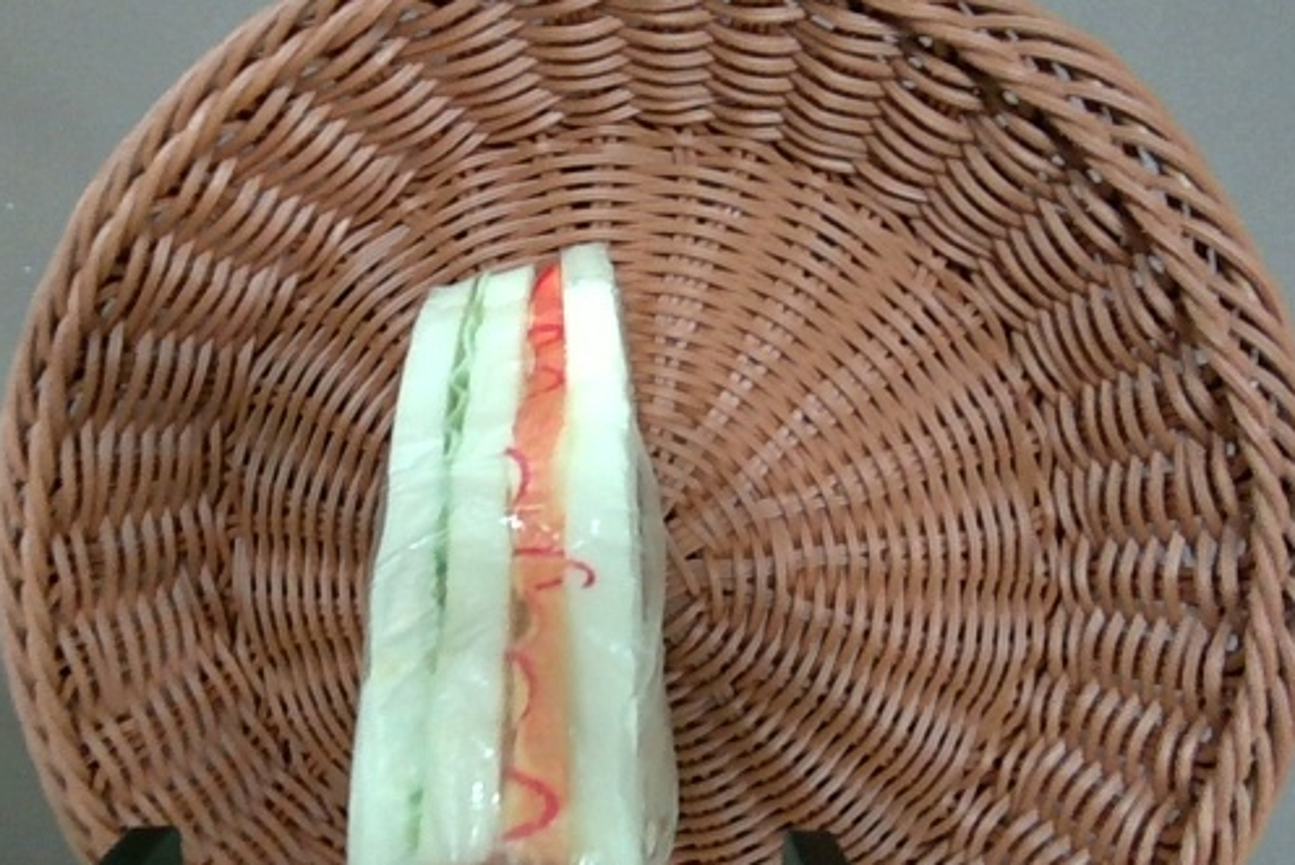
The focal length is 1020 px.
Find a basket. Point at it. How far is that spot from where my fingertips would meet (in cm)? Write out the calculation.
Where the fingertips would meet: pixel (490, 845), depth: about 16.3 cm
Basket: pixel (949, 458), depth: about 25.0 cm
Forward = object depth - fingertip depth = 25.0 - 16.3 = 8.7 cm
Right of the fingertips: about 10.7 cm
Down from the fingertips: about -6.8 cm
Straight-line distance = sqrt(forward^2 + right^2 + down^2) = sqrt(8.7^2 + 10.7^2 + (-6.8)^2) = 15.4 cm
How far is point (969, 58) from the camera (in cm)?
20.0
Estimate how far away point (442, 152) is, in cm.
24.9
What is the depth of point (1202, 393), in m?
0.208
